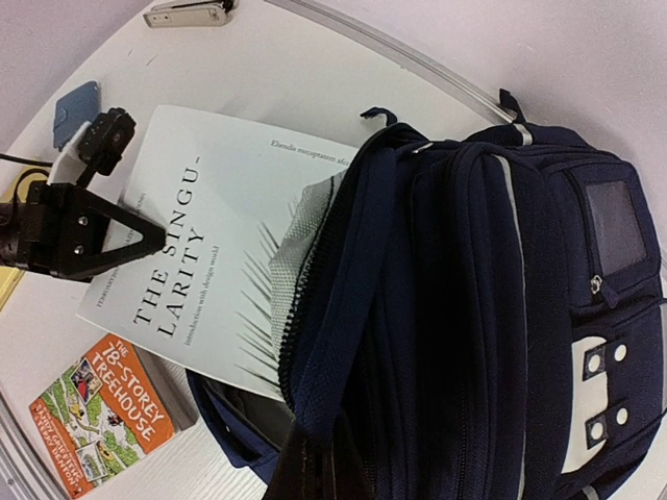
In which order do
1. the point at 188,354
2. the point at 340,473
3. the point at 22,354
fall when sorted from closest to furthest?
the point at 340,473 < the point at 188,354 < the point at 22,354

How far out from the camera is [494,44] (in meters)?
0.337

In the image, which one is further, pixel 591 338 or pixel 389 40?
pixel 389 40

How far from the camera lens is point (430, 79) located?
0.411 metres

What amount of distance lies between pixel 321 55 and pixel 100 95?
1.126ft

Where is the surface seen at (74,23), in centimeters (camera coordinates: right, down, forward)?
(-43.2, -39.1, 42.5)

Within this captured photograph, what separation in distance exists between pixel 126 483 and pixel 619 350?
20.11 inches

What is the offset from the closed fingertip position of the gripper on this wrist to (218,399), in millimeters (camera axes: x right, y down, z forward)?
(-96, 79, 193)

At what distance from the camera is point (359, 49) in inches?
16.76

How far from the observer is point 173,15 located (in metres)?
0.454

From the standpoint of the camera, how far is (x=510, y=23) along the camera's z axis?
0.297m

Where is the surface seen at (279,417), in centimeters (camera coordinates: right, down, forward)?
(-4.0, 14.3, 28.5)

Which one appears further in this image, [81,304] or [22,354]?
[22,354]

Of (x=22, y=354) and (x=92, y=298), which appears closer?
(x=92, y=298)

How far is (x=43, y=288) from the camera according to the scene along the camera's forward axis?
370 mm

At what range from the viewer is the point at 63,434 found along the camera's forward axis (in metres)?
0.297

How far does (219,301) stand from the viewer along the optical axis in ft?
0.753

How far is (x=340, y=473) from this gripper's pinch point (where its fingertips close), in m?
0.028

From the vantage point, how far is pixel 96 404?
12.04 inches

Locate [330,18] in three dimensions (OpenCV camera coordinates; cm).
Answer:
(0.7, -34.3, 45.5)

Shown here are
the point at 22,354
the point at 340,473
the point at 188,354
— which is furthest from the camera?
the point at 22,354

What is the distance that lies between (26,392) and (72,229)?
31.9cm

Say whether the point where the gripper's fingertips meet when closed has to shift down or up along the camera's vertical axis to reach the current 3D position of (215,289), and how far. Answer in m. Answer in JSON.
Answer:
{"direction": "up", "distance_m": 0.026}

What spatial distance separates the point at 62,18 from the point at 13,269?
1.364 ft

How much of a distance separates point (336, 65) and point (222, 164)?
262mm

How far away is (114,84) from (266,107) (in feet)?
0.885

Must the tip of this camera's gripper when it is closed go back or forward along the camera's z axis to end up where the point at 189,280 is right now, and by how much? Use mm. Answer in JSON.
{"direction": "forward", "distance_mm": 140}
